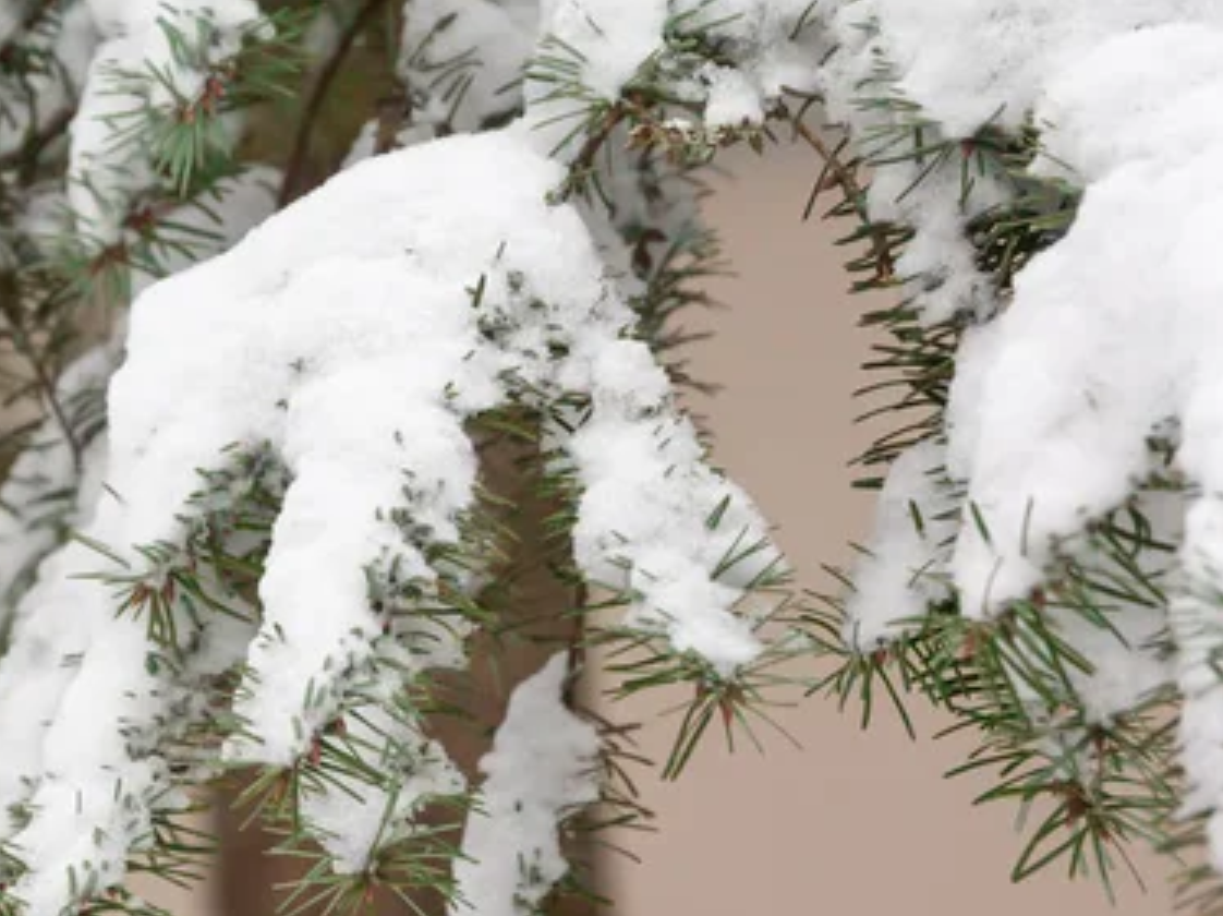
point-to-point distance the point at (1149, 201)–the thin branch at pixel (325, 83) ... 31.5 centimeters
the clump of snow at pixel (364, 479) distance from viewpoint ... 68.4 centimeters
farther from camera (the point at (492, 296) vs the thin branch at pixel (325, 83)) ... the thin branch at pixel (325, 83)
the point at (838, 67) distance from viewpoint ... 72.0 centimeters
distance from camera to the point at (1149, 201) ... 64.7 centimeters
est. distance the clump of snow at pixel (364, 479) to the point at (838, 67) ... 16.8 centimeters
the point at (1208, 282) observed depth ... 62.5 centimeters
